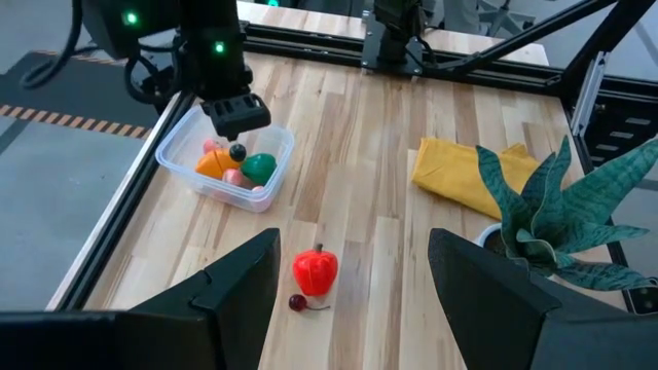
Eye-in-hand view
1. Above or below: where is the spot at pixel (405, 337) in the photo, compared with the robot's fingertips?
In the photo, the spot at pixel (405, 337) is below the robot's fingertips.
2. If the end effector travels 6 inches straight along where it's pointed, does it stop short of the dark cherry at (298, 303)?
yes
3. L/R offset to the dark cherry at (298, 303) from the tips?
I'd say 2.1 inches to the left.
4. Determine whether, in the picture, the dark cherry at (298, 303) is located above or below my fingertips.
The dark cherry at (298, 303) appears below the fingertips in the picture.
